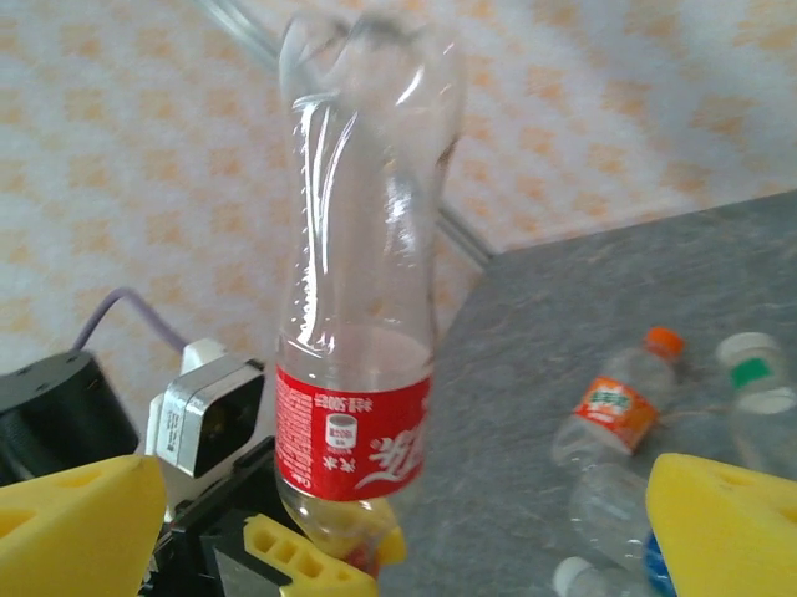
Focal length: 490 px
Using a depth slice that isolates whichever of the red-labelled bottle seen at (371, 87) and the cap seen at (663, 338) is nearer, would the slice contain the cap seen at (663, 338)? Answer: no
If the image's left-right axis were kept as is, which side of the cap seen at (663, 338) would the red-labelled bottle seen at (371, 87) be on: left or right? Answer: left
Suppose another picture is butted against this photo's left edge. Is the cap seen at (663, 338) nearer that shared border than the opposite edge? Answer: no
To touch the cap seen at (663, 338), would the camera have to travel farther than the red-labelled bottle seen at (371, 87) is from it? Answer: yes
